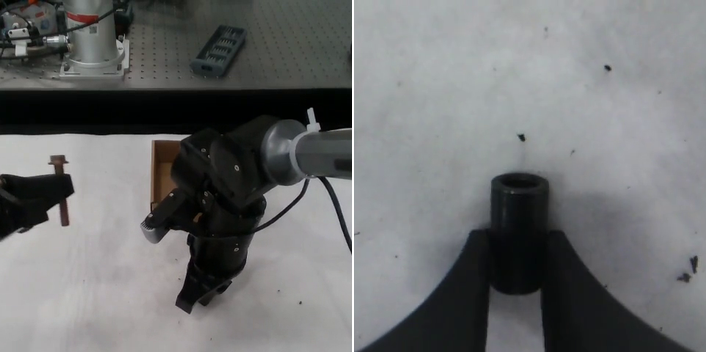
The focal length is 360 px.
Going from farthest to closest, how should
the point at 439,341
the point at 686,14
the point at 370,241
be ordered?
the point at 370,241 > the point at 686,14 > the point at 439,341

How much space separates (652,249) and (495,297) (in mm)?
57

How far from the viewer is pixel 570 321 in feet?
0.23

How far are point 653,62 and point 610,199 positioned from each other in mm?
45

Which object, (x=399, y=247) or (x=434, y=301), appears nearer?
(x=434, y=301)

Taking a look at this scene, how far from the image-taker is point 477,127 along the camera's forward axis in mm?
116

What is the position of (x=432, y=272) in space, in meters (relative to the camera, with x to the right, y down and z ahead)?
(-0.035, 0.035, 0.131)

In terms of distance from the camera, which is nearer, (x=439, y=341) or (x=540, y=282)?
(x=439, y=341)

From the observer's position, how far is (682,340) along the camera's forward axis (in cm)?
13.3

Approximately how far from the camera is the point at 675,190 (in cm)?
11.9

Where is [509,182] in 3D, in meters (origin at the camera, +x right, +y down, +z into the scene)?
(-0.007, 0.002, 0.113)

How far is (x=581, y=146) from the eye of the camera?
0.12 metres

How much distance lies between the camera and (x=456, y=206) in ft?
0.41

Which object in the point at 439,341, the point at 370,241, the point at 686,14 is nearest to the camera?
the point at 439,341

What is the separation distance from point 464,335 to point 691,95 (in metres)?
0.09

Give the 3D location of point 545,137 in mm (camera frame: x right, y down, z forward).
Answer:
(5, -13, 116)

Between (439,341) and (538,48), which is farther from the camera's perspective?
(538,48)

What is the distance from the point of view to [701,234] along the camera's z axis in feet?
0.40

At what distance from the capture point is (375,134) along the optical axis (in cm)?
11.8

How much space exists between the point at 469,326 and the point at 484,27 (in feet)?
0.27

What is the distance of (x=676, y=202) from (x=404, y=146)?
9.2cm

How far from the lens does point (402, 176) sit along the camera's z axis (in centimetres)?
12.2

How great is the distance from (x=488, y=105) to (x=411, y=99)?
2.5 centimetres
